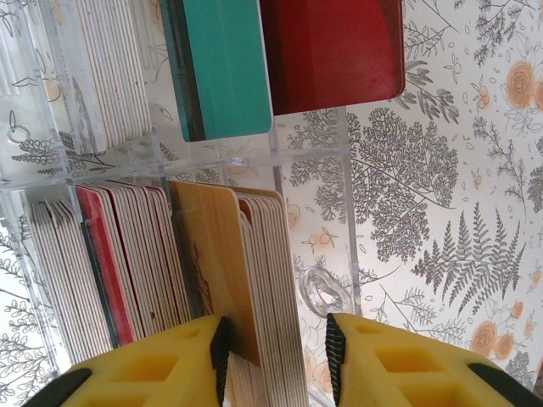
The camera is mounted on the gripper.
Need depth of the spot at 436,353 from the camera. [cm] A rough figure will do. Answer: Estimated at 7 centimetres.
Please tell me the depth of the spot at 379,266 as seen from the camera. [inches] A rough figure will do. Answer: 9 inches from the camera.
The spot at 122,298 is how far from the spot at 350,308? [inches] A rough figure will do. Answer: The distance is about 7 inches.
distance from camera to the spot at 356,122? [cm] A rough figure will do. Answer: Roughly 21 centimetres.
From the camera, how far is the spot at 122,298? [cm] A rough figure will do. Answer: 9 centimetres.
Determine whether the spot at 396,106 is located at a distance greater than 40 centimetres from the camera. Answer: no
